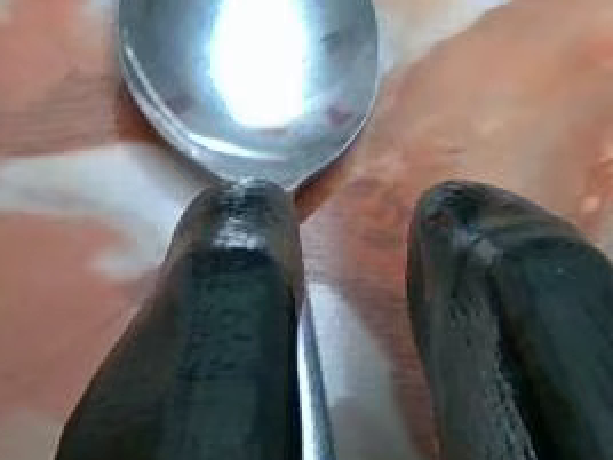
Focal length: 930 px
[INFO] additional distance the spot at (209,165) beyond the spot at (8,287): 2.5 centimetres.
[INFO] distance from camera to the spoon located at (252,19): 14.3 centimetres.
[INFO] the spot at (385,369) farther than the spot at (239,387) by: 4.7 centimetres.
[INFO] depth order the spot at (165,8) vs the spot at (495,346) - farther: The spot at (165,8).
